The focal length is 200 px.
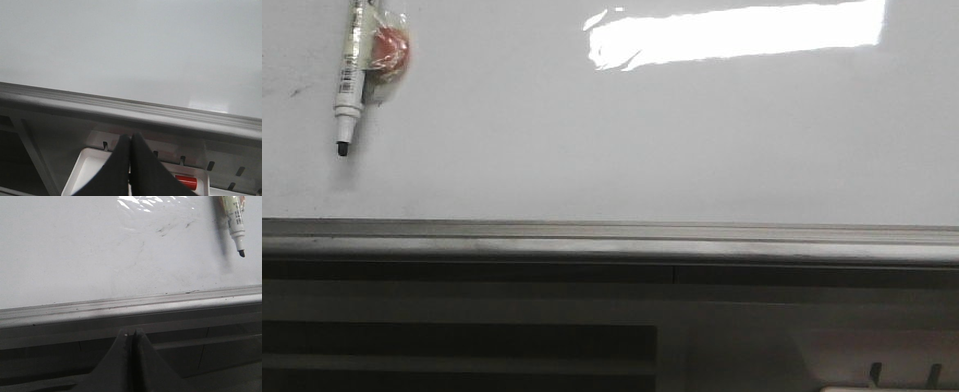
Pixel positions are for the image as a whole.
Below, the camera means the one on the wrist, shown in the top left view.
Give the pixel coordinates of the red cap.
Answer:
(186,181)

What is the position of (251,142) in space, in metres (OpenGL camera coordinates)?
(0.117, -0.048, -0.199)

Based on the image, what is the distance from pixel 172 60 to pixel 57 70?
12.9 centimetres

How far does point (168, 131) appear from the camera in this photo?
21.1 centimetres

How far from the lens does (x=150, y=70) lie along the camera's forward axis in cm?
21.2

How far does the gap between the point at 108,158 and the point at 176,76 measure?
0.140 m

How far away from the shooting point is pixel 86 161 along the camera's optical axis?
0.332m

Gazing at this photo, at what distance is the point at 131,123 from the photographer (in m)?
0.213

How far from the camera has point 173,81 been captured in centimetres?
20.7

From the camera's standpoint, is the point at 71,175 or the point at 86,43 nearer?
the point at 86,43

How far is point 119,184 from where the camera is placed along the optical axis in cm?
6.6

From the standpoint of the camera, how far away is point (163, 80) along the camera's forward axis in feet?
0.684

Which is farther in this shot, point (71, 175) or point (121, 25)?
point (71, 175)

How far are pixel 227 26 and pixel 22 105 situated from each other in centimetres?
23.5

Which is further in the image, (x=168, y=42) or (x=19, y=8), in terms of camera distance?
(x=19, y=8)

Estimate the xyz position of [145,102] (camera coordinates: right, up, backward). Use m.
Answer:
(0.014, -0.009, -0.209)

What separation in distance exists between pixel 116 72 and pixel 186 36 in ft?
0.270

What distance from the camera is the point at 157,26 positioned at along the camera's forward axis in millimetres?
213
